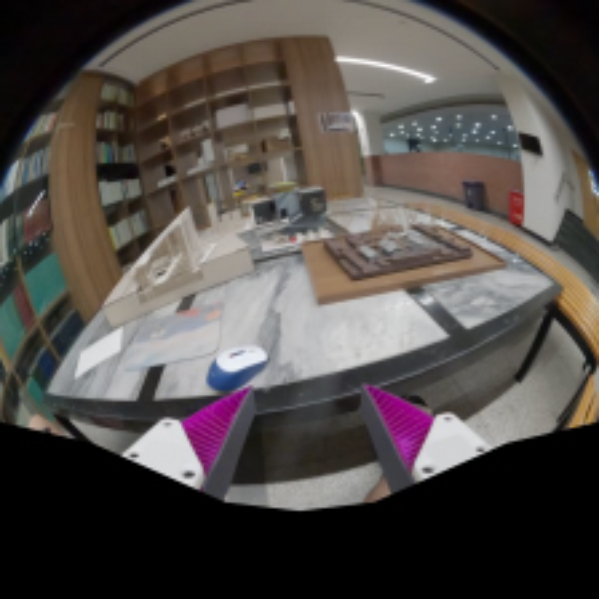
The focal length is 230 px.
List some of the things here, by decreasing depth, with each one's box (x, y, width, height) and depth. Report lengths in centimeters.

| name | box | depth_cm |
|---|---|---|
| black trash bin | [463, 182, 24, 29] | 306.2 |
| book | [115, 219, 19, 27] | 193.6 |
| white architectural model | [104, 209, 150, 117] | 64.2 |
| brown architectural model | [324, 225, 149, 56] | 60.4 |
| brown wooden board | [302, 233, 203, 72] | 57.8 |
| mouse pad | [123, 302, 102, 70] | 49.9 |
| blue and white computer mouse | [206, 345, 61, 45] | 34.4 |

